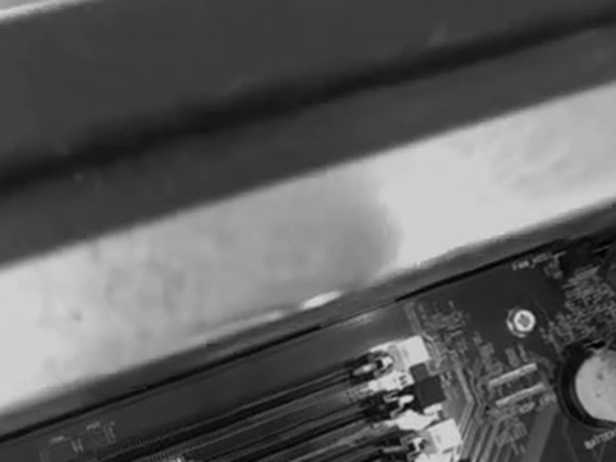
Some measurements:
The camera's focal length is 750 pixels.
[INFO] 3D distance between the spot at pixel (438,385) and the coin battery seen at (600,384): 0.050 m
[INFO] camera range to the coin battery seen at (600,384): 0.198 m
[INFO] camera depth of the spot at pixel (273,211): 0.037 m
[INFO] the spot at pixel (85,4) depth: 0.036 m
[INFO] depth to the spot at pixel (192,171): 0.037 m
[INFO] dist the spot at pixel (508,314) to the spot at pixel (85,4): 0.182 m
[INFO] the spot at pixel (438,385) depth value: 0.177 m
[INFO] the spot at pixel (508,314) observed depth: 0.203 m
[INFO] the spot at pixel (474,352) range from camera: 0.198 m
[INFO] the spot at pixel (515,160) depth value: 0.042 m
